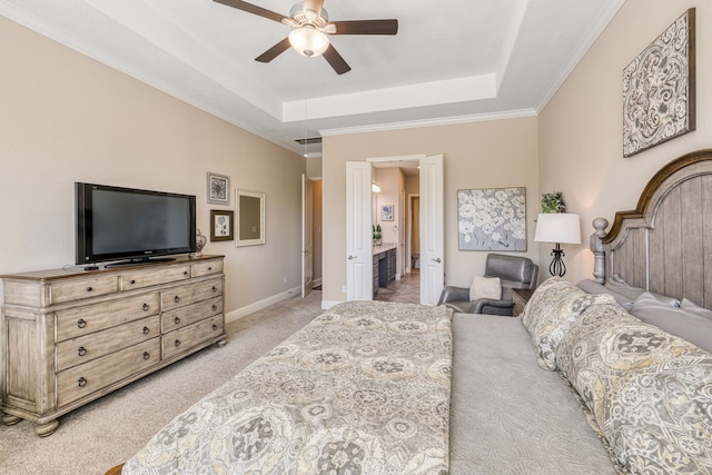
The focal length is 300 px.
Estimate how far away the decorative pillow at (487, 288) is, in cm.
340.6
